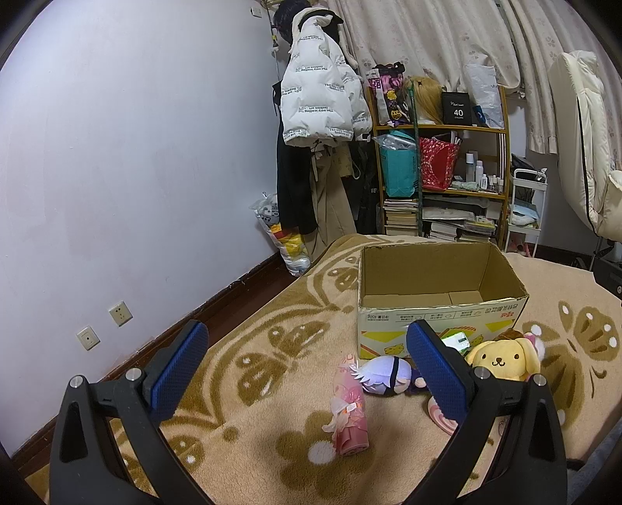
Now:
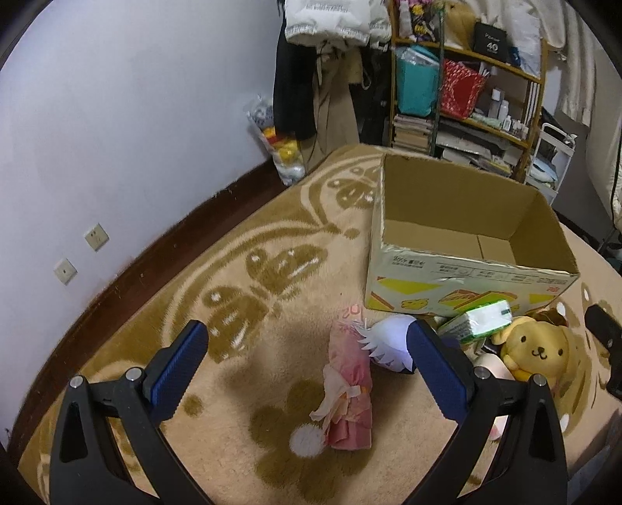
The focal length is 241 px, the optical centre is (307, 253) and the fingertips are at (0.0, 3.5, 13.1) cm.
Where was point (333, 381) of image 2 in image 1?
[336, 404]
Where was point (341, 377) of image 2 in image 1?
[342, 400]
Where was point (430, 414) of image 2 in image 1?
[419, 427]
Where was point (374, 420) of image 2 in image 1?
[372, 433]
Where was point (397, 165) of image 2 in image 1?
[373, 254]
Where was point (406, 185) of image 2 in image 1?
[382, 267]
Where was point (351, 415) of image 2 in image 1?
[351, 422]
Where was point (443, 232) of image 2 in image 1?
[418, 296]
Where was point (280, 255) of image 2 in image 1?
[294, 330]
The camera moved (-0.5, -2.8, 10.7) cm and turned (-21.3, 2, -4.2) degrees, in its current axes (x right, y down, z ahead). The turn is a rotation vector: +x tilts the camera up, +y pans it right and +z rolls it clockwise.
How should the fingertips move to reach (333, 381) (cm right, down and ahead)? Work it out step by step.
In image 1: (336, 404)
Lens distortion: too large to triangulate
Estimated depth ≈ 17.6 cm
Right of the camera ≈ 2.1 cm
Down from the camera ≈ 10.4 cm
From the fingertips = (right, down, depth) − fingertips = (2.1, 10.4, 17.6) − (0.0, 3.5, 13.1) = (2.1, 6.9, 4.5) cm
Between the fingers? no
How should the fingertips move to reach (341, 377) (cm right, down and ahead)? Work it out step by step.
In image 1: (342, 400)
Lens distortion: too large to triangulate
Estimated depth ≈ 17.4 cm
Right of the camera ≈ 2.7 cm
Down from the camera ≈ 10.0 cm
From the fingertips = (right, down, depth) − fingertips = (2.7, 10.0, 17.4) − (0.0, 3.5, 13.1) = (2.7, 6.5, 4.3) cm
Between the fingers? no
